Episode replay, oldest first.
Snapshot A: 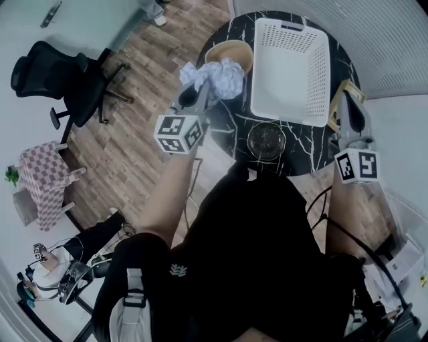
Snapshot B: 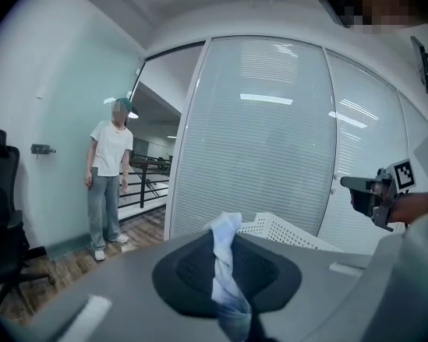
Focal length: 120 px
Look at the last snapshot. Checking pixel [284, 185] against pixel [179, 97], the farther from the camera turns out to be pixel [179, 97].
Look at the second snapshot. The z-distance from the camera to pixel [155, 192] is 8 ft.
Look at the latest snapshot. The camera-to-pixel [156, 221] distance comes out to 6 ft.
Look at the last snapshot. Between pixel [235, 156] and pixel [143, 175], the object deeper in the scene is pixel [143, 175].
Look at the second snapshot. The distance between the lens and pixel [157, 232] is 5 ft.
